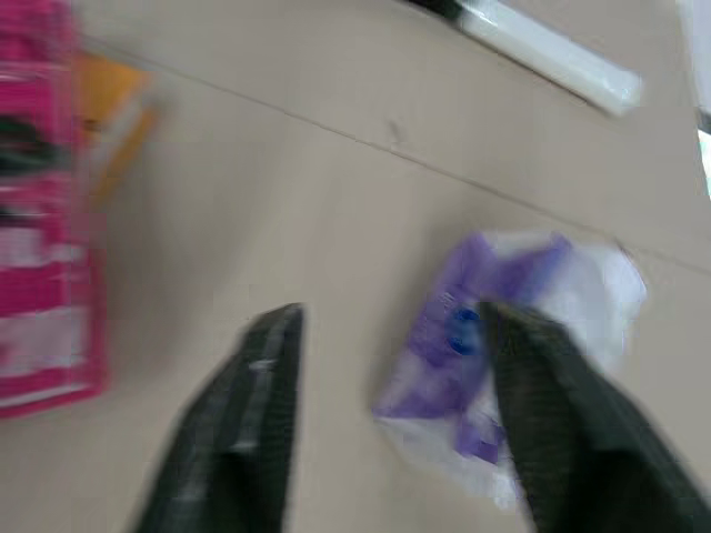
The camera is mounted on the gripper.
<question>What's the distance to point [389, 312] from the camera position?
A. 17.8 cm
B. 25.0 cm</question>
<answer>B. 25.0 cm</answer>
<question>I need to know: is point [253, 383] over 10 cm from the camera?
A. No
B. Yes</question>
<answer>A. No</answer>
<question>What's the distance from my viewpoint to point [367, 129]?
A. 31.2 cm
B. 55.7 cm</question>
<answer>A. 31.2 cm</answer>
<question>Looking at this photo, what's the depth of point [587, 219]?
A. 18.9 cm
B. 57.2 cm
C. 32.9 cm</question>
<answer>C. 32.9 cm</answer>
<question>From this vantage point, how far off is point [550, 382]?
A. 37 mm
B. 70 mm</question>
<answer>B. 70 mm</answer>
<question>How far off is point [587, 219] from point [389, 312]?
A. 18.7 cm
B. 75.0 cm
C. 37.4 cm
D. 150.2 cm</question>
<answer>A. 18.7 cm</answer>
